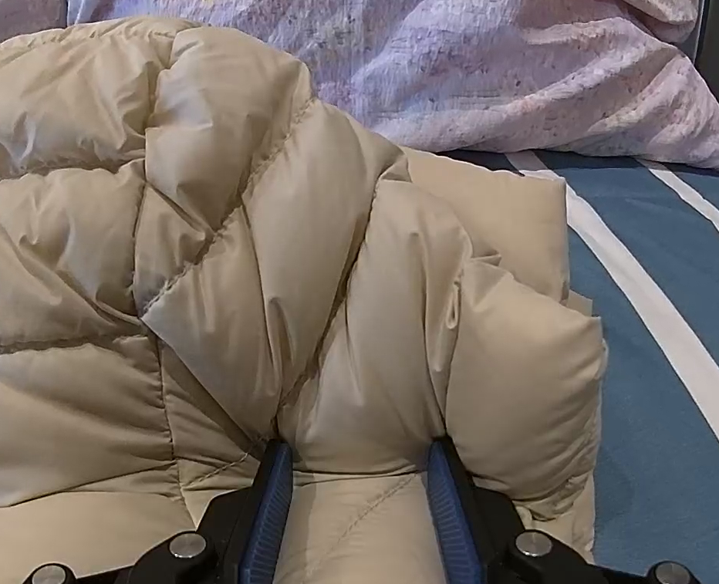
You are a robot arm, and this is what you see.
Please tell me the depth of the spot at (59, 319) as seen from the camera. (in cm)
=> 9 cm
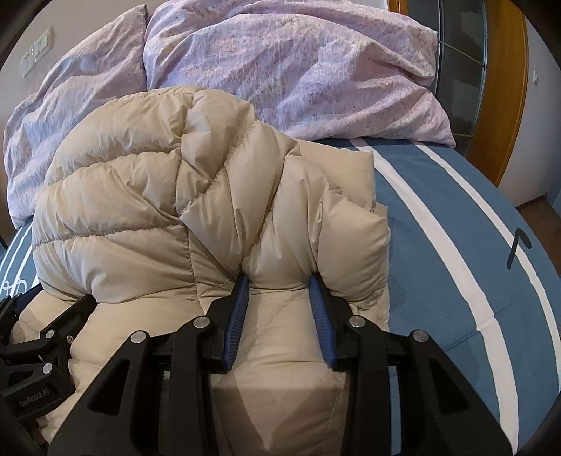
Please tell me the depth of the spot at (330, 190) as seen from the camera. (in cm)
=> 10 cm
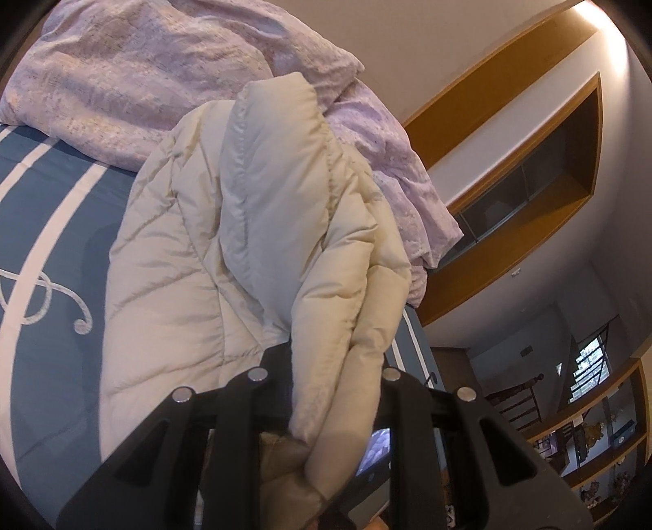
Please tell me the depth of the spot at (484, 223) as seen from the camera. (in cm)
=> 142 cm
